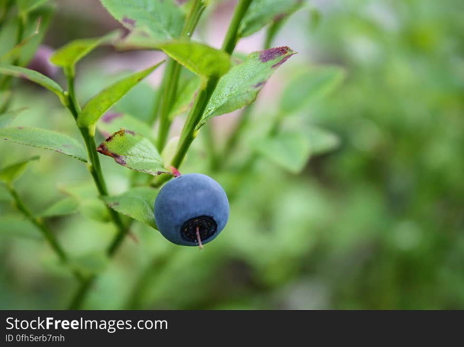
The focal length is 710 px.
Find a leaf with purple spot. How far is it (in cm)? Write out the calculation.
Pixel: (244, 82)
Opposite edges: (197, 127), (288, 47)
Size in pixels = √((288 - 197)² + (127 - 47)²) = 121 px
Real size ≈ 1.4 cm
Depth = focal length · real size / size in pixels = 710 · 1.4 / 121 = 8.2 cm
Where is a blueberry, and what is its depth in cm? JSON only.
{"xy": [191, 209], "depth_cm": 7.9}
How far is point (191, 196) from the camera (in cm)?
7.9
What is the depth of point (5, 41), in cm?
11.0
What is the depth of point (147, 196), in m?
0.086
